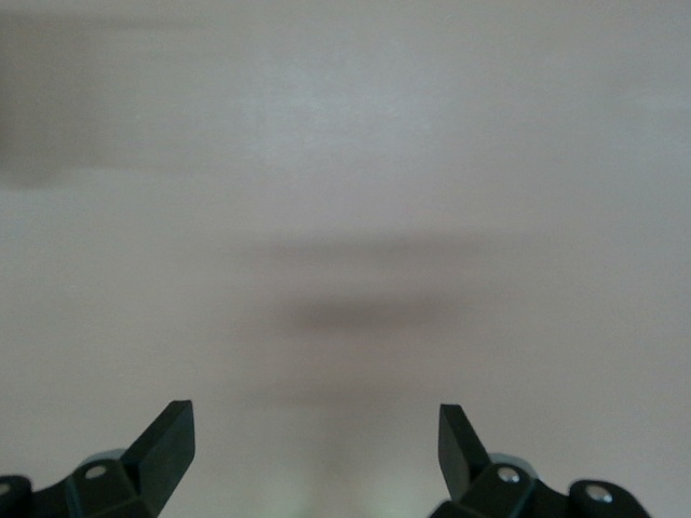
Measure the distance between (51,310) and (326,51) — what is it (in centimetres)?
50.2

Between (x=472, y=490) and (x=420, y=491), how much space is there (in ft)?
1.991

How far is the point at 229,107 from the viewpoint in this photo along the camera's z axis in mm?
516

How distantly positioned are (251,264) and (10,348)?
1.186 ft

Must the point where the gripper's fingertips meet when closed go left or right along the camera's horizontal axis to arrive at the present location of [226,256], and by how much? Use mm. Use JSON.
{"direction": "left", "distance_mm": 151}

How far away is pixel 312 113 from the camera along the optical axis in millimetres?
518

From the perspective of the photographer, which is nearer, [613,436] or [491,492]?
[491,492]

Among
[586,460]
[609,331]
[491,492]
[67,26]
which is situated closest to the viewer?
[491,492]

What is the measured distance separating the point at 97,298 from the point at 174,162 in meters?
0.216

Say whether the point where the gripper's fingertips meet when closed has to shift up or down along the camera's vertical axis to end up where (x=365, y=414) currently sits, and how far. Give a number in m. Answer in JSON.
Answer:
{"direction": "down", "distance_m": 0.163}

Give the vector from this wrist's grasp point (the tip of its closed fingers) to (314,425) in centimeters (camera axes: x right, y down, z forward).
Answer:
(-3.8, 18.0, 44.0)

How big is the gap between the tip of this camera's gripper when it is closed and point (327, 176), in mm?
406

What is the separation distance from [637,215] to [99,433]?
2.653 ft

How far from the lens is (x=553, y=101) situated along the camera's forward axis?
0.517 m

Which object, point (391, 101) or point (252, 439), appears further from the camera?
point (252, 439)

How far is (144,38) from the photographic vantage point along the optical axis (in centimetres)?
49.9

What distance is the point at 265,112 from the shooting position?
0.518 m

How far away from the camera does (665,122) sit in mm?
523

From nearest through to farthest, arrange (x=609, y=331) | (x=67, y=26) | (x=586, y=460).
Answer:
1. (x=67, y=26)
2. (x=609, y=331)
3. (x=586, y=460)

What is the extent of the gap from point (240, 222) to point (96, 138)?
20.7cm

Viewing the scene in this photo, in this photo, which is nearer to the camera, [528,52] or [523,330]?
[528,52]

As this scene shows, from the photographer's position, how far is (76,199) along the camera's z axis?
1.764 ft

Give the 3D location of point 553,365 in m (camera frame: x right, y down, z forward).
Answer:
(0.291, 0.148, 0.589)

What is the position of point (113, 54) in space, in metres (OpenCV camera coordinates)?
(-0.285, -0.251, 0.503)

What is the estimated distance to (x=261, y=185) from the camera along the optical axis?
535 mm

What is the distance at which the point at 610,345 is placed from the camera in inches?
22.96

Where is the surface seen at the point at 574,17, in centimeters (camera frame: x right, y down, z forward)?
(27.3, -29.3, 49.8)
